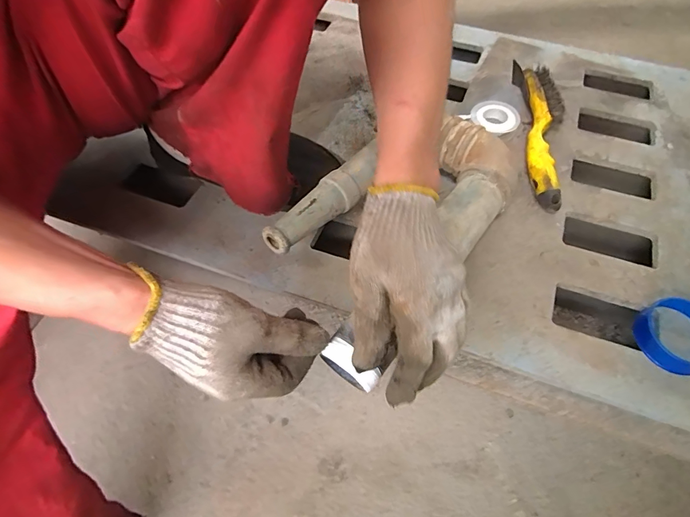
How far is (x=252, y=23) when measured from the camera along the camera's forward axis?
0.225 meters

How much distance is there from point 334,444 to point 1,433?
48.9 centimetres

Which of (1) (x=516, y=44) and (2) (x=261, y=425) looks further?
(2) (x=261, y=425)

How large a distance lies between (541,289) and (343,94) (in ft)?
1.400

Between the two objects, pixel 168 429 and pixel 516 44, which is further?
pixel 168 429

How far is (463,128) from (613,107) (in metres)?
0.305

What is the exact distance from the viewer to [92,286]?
0.286m

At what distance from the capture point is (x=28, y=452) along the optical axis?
46.2 centimetres

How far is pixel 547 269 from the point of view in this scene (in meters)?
0.424

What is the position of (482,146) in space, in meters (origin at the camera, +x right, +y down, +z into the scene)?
(0.164, -0.133, 0.444)

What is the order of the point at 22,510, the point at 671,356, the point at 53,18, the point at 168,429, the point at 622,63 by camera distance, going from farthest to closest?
the point at 168,429 → the point at 622,63 → the point at 22,510 → the point at 671,356 → the point at 53,18

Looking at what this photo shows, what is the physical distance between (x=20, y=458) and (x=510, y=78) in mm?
811

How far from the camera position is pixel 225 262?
46.8cm

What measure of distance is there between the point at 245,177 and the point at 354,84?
1.129ft

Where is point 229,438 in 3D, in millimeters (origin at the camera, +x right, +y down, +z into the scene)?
(-222, 357, 799)

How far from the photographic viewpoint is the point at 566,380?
36.3 centimetres

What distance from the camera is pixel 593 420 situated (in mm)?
434

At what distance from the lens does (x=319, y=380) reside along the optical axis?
2.709 feet

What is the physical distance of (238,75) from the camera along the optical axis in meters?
0.272

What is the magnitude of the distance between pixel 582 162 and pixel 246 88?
47.9 centimetres

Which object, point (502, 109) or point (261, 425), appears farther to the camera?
point (261, 425)

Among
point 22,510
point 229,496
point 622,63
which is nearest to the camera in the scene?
point 22,510

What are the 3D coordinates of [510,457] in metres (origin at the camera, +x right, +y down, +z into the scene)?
(0.303, 0.363, 0.677)
